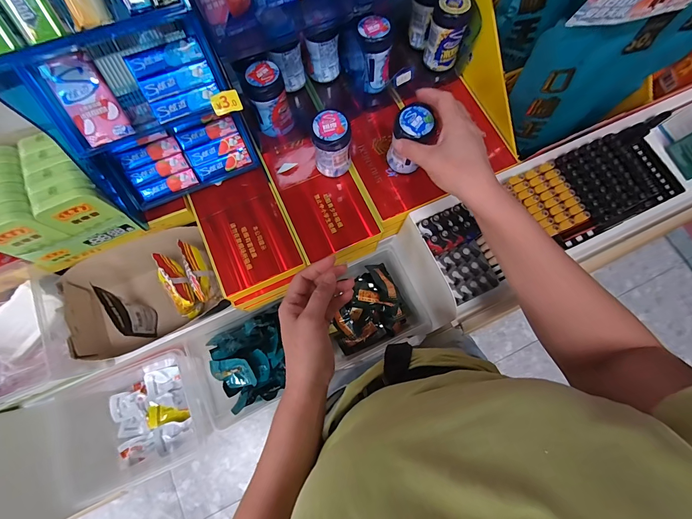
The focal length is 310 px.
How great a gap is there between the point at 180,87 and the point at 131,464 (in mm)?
599

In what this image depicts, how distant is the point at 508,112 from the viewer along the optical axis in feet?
1.413

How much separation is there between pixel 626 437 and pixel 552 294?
156 millimetres

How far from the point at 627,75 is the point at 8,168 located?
2.459ft

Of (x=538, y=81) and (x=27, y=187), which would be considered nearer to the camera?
(x=27, y=187)

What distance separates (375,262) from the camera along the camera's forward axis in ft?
2.013

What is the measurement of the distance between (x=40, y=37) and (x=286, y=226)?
0.264 meters

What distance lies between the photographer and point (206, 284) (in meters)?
0.414

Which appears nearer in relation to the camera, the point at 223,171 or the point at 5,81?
the point at 5,81

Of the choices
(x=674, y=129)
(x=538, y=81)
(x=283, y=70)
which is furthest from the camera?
(x=674, y=129)

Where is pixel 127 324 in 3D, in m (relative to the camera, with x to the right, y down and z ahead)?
(-0.281, 0.084, 0.402)

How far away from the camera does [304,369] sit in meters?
0.307

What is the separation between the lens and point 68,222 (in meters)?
0.339

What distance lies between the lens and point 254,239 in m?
0.407

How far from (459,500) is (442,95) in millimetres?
362

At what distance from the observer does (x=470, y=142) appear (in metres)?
0.317

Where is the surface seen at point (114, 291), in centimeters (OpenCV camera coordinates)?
(-34.7, 4.8, 46.9)

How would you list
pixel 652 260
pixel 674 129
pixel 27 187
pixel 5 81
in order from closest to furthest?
pixel 5 81 → pixel 27 187 → pixel 674 129 → pixel 652 260

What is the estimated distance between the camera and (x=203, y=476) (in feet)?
3.767

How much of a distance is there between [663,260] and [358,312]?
1605mm

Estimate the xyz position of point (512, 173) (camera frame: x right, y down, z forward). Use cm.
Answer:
(24.1, -12.4, 45.2)

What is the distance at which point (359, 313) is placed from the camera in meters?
0.572
